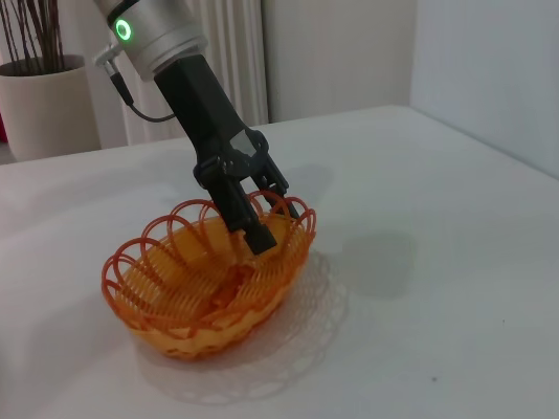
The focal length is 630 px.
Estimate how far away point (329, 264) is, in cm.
47.7
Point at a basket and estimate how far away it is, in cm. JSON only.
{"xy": [189, 290], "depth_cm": 44.0}
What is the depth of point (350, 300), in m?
0.43
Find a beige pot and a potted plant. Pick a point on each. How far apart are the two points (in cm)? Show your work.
Beige pot: pixel (46, 109), depth ~ 194.4 cm
Potted plant: pixel (41, 88), depth ~ 191.0 cm
Offset in the image plane ~ 5.5 cm
Depth offset = 194.4 - 191.0 = 3.4 cm
Distance = sqrt(offset in the image plane**2 + depth offset**2) = sqrt(5.5**2 + 3.4**2) = 6.5 cm
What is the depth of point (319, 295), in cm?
43.9
